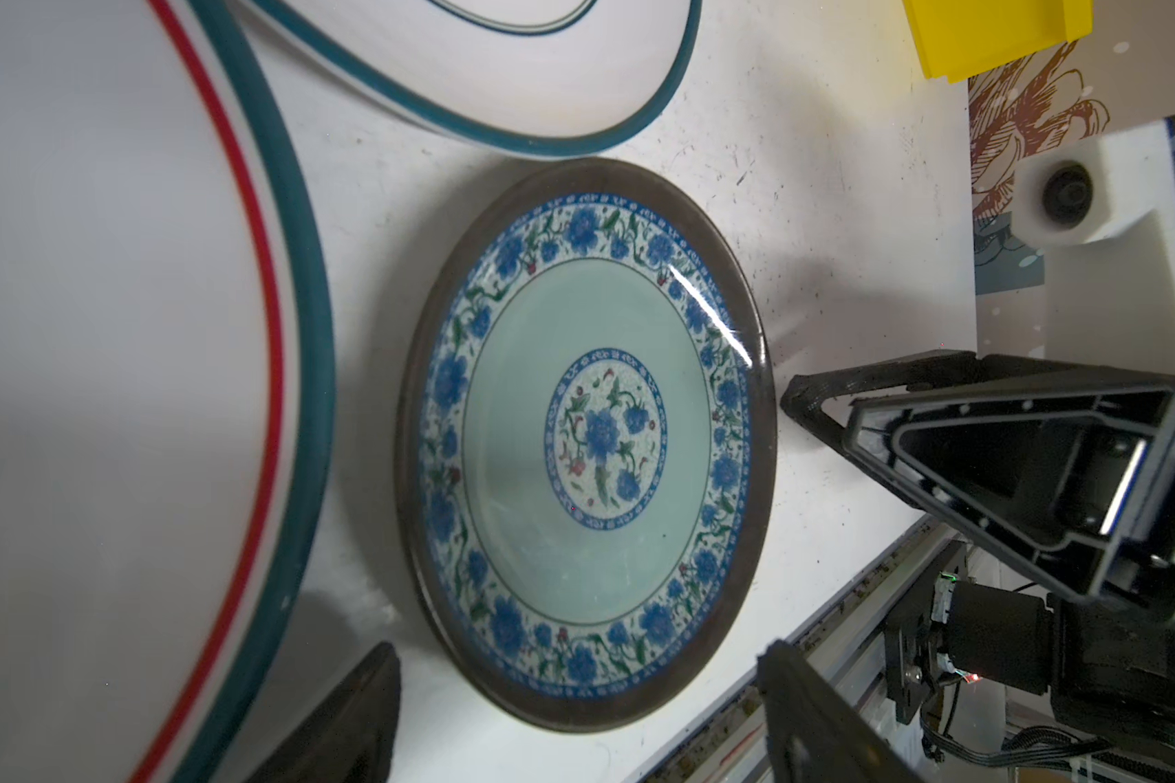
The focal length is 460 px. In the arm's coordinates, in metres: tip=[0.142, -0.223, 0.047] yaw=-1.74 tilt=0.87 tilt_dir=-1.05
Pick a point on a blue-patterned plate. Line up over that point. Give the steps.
Blue-patterned plate: at (587, 433)
Going straight down, the gripper lands at: (503, 619)
Error right in the picture ≈ 0.032 m
Error up in the picture ≈ 0.042 m
Picture right, in the arm's axes = (cos(yaw), sin(yaw)) = (cos(-1.74), sin(-1.74)) = (-0.168, -0.986)
Picture up, in the arm's axes = (-sin(yaw), cos(yaw)) = (0.986, -0.168)
Move = error right × picture right + error up × picture up = 0.032 × (-0.168, -0.986) + 0.042 × (0.986, -0.168) = (0.036, -0.039) m
Target = tip + move = (0.142, -0.223) + (0.036, -0.039) = (0.178, -0.262) m
Distance to move = √(0.036² + (-0.039)²) = 0.053 m
Lined up already (within 0.02 m)? 0.053 ≥ 0.02, so no
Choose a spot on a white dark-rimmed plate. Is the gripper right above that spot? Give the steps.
White dark-rimmed plate: at (128, 330)
Going straight down, the gripper lands at: (503, 619)
Error right in the picture ≈ -0.069 m
Error up in the picture ≈ 0.061 m
Picture right, in the arm's axes = (cos(yaw), sin(yaw)) = (cos(-1.74), sin(-1.74)) = (-0.168, -0.986)
Picture up, in the arm's axes = (-sin(yaw), cos(yaw)) = (0.986, -0.168)
Move = error right × picture right + error up × picture up = -0.069 × (-0.168, -0.986) + 0.061 × (0.986, -0.168) = (0.072, 0.058) m
Target = tip + move = (0.142, -0.223) + (0.072, 0.058) = (0.214, -0.165) m
Distance to move = √(0.072² + 0.058²) = 0.092 m
Lined up (within 0.02 m)? 0.092 ≥ 0.02, so no
